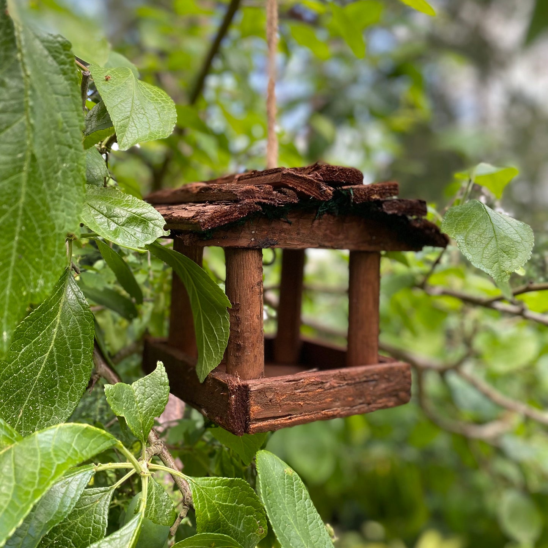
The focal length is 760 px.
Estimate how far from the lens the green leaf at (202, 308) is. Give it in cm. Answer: 44.1
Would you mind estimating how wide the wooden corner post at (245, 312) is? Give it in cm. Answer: 2.0
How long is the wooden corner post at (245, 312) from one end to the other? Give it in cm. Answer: 7.9
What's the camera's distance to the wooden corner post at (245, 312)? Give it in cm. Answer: 45.6
